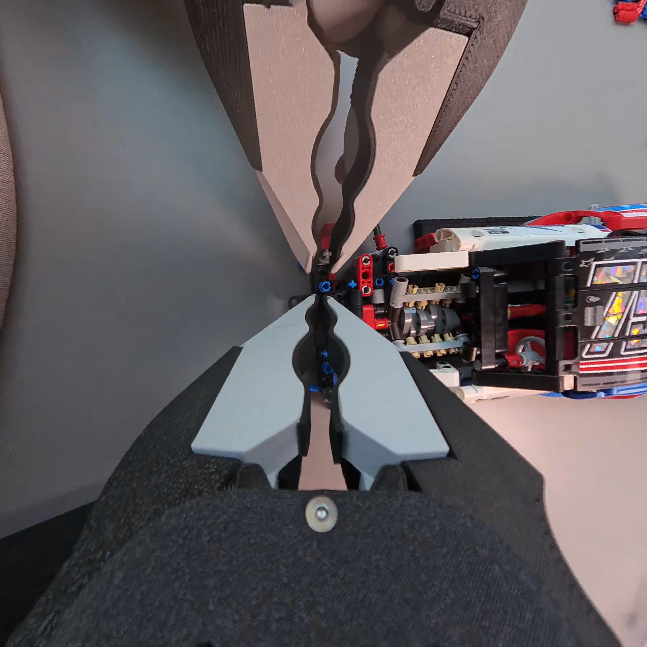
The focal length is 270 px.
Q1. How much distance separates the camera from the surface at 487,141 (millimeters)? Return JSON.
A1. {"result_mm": 186}

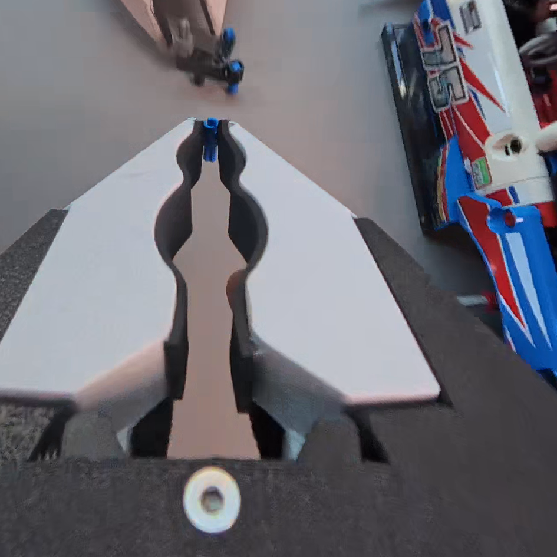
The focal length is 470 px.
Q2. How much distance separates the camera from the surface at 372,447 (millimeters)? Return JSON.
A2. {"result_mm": 68}

